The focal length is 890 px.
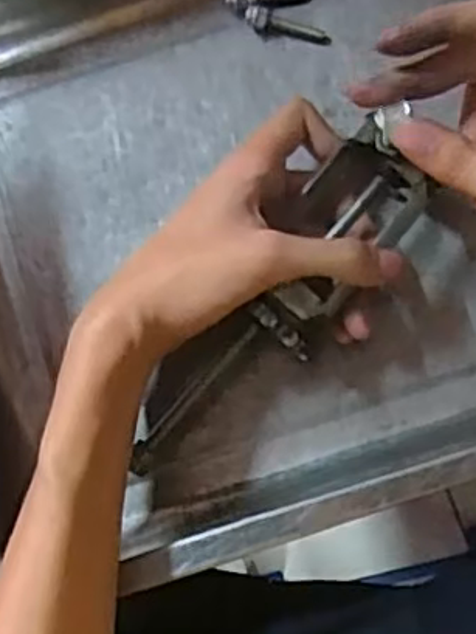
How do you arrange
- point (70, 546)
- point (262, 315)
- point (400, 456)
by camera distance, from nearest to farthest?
point (70, 546) < point (262, 315) < point (400, 456)

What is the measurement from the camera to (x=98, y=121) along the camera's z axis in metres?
0.451

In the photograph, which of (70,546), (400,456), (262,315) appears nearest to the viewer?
(70,546)

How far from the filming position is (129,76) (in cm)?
45.2

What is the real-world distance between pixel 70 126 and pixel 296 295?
15.9 cm

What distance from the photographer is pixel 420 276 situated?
42.3cm

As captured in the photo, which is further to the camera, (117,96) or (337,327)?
(117,96)

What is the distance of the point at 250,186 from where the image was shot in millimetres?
376

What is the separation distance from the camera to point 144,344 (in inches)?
14.31

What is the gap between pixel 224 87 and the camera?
0.448 meters

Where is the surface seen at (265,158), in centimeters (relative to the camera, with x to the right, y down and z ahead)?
(1.2, -6.9, 38.4)

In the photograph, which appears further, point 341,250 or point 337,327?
point 337,327

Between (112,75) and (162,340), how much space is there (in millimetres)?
162

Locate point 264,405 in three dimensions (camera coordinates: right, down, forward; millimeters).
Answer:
(13, 43, 428)

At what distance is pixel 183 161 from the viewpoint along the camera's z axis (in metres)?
0.446

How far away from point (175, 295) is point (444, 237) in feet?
0.473

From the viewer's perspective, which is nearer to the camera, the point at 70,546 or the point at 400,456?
the point at 70,546

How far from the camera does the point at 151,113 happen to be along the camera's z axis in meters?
0.449

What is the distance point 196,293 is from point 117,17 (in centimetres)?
18.1

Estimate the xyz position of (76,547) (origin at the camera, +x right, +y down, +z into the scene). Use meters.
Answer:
(-0.061, 0.088, 0.342)

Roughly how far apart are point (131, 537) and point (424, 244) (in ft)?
0.648

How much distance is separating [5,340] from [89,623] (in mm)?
151

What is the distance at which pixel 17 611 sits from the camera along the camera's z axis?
33.5 centimetres
